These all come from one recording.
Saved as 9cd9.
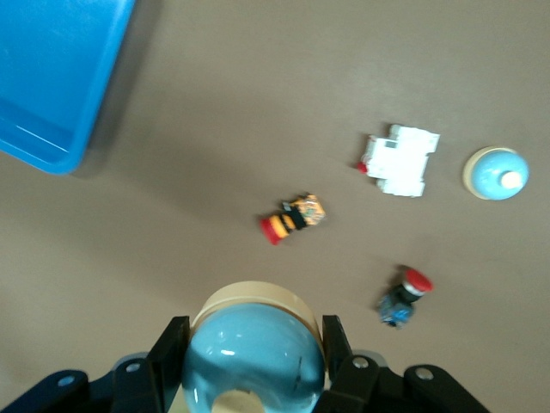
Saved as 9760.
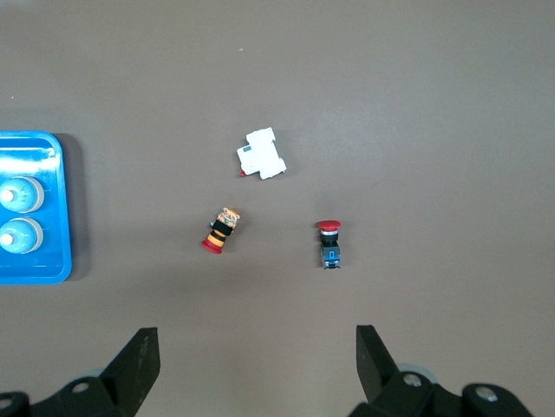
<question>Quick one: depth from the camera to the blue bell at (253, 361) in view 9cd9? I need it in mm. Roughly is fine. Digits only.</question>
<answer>119</answer>
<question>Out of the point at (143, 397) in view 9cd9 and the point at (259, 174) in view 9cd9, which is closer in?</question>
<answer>point at (143, 397) in view 9cd9</answer>
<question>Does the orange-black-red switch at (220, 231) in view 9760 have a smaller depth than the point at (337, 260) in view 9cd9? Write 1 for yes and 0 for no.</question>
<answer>0</answer>
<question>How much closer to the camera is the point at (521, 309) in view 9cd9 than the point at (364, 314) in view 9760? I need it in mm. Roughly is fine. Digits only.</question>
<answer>146</answer>
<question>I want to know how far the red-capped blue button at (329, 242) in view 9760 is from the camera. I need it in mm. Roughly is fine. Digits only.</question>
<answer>565</answer>
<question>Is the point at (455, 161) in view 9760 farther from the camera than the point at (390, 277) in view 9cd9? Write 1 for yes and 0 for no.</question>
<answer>1</answer>
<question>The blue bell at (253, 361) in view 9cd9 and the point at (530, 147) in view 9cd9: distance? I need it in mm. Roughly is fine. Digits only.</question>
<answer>437</answer>
